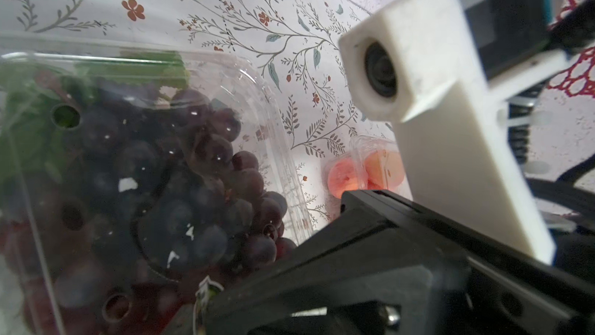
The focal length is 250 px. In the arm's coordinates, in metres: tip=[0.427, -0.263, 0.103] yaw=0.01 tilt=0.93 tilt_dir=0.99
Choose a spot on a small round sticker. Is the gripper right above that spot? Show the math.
Small round sticker: at (203, 303)
Spot straight below the gripper: (266, 317)
Offset right in the picture ≈ -0.021 m
Offset up in the picture ≈ 0.005 m
Picture right, in the arm's axes = (cos(yaw), sin(yaw)) = (cos(0.01), sin(0.01)) = (1.000, 0.010)
Picture up, in the arm's axes = (-sin(yaw), cos(yaw)) = (-0.010, 1.000)
Move = offset right * picture right + offset up * picture up = -0.021 * (1.000, 0.010) + 0.005 * (-0.010, 1.000) = (-0.021, 0.005) m
Target = tip + move = (0.427, -0.263) + (-0.021, 0.005) = (0.406, -0.258) m
Length of the move = sqrt((-0.021)^2 + 0.005^2) = 0.022 m
Lined up (within 0.02 m)? 0.022 >= 0.02, so no
